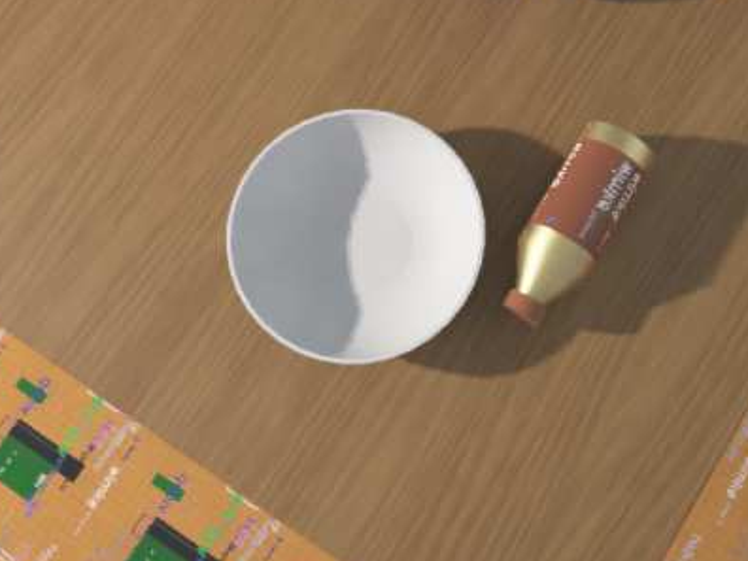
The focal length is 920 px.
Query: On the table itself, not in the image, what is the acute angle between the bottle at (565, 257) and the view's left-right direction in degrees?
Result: 58
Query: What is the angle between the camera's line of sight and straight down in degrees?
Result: 10
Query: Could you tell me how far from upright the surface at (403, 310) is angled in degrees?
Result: 59
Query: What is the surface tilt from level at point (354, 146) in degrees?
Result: 42
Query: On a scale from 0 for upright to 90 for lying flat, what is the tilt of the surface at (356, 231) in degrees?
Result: 90
